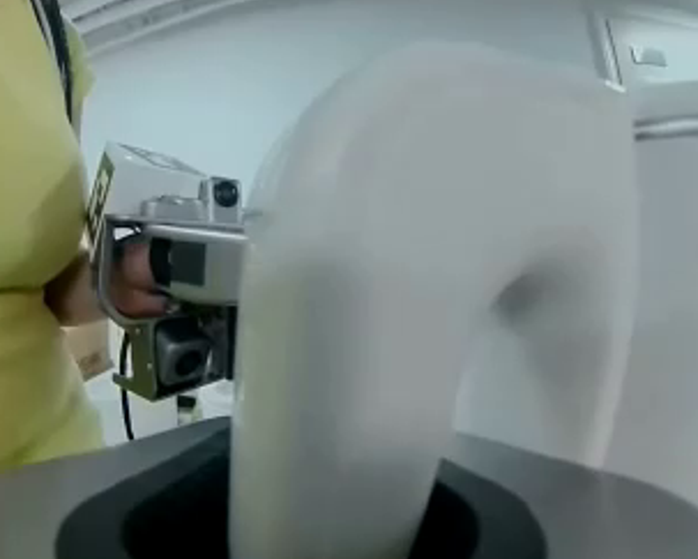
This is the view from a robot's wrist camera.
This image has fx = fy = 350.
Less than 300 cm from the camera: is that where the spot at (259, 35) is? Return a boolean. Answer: True
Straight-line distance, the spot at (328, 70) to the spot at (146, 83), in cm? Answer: Roughly 132.9 cm.
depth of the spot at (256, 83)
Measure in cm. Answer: Roughly 189.9 cm.
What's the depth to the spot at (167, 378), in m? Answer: Roughly 0.162 m.
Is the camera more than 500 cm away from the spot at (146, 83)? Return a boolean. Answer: False
